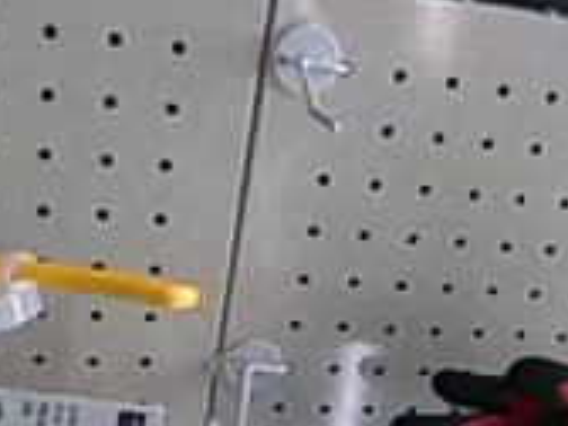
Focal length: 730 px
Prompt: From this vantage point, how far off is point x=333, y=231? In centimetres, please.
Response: Approximately 40.0cm.

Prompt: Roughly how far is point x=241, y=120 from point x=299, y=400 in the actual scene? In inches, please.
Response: The distance is about 7.0in.

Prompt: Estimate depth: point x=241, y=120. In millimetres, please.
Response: It's about 366mm away.

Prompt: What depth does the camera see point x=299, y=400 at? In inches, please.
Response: Maybe 17.2in.

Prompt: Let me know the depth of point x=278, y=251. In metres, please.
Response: Point x=278, y=251 sits about 0.398m away.

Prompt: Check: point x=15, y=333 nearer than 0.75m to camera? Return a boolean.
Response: True

